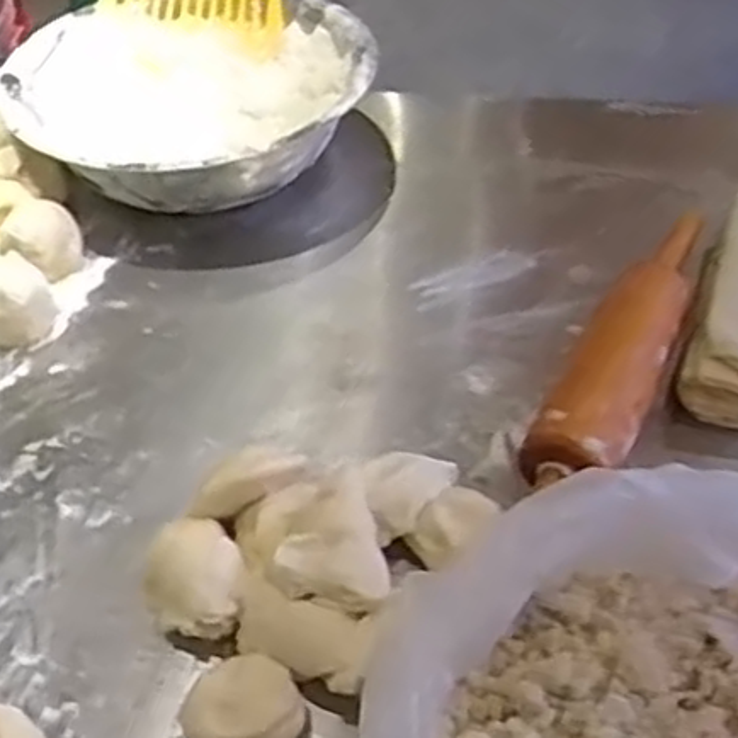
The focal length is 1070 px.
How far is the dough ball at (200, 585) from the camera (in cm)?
55.3
